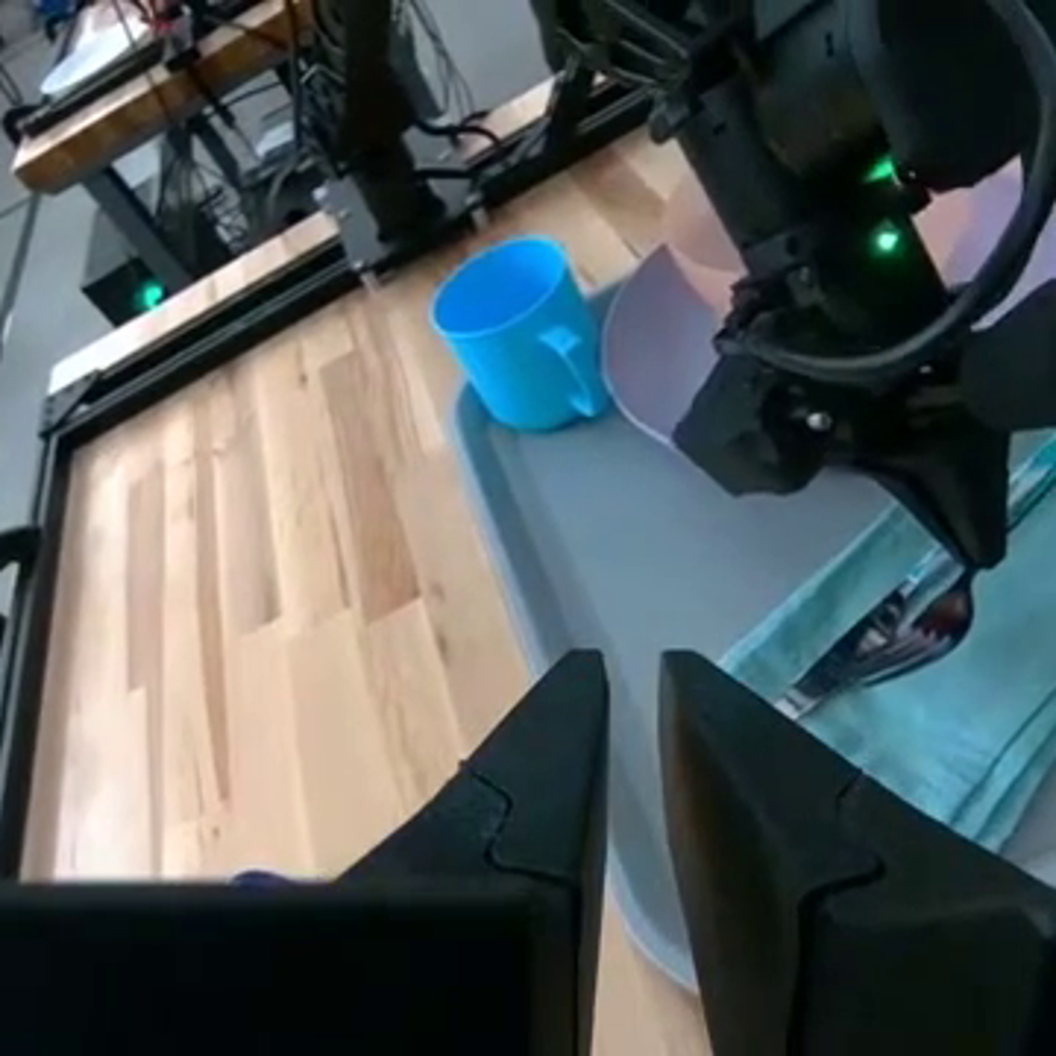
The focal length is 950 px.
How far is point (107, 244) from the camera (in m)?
2.128
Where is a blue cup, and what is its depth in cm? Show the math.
Location: (529, 371)
Endpoints: (481, 252), (562, 424)
Size in pixels = sqrt((562 - 481)**2 + (424 - 252)**2) = 190 px
Physical size ~ 11.8 cm
Depth = focal length * physical size / size in pixels = 950 * 11.8 / 190 = 59.0 cm
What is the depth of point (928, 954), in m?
0.048
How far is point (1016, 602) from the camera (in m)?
0.395
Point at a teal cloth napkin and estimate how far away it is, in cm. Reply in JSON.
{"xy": [957, 731], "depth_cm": 36.8}
